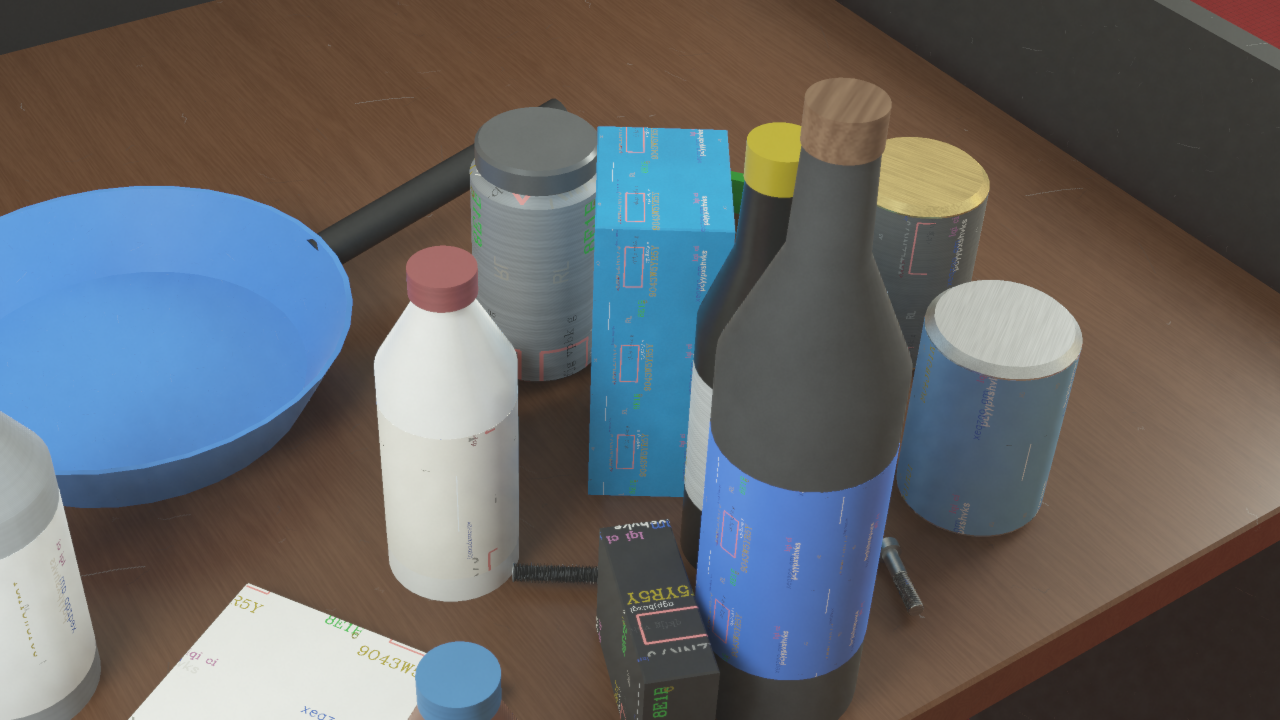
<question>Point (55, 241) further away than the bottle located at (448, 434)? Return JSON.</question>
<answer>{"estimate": true}</answer>
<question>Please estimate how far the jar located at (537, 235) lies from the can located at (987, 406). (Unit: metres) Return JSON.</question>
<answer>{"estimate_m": 0.238}</answer>
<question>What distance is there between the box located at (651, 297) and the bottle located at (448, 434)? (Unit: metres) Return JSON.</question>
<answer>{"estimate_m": 0.116}</answer>
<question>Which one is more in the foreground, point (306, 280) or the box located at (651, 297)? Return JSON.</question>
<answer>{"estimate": "box located at (651, 297)"}</answer>
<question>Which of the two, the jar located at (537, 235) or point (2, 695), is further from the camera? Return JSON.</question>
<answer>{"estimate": "jar located at (537, 235)"}</answer>
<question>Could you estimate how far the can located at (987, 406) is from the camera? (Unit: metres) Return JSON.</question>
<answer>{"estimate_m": 0.804}</answer>
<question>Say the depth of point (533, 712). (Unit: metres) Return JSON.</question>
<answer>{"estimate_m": 0.767}</answer>
